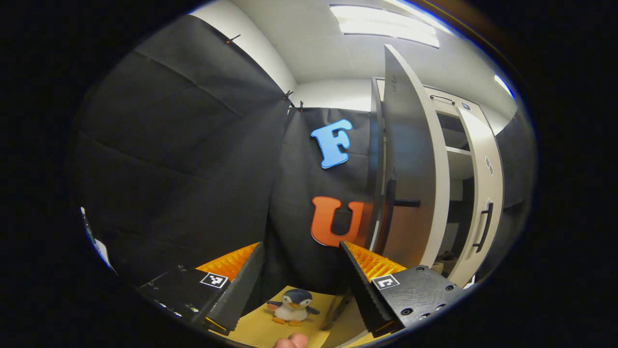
the point at (274, 291) depth:
68.8 centimeters
camera proximity the point at (250, 103) vs the point at (382, 114):
the point at (382, 114)
farther of the point at (350, 152) and the point at (193, 118):
the point at (350, 152)
depth reading for the point at (251, 92):
60.5 centimeters
dist the point at (274, 291) to the point at (350, 152):
110.5 centimeters
the point at (229, 235) depth from viewpoint:
55.0 centimeters
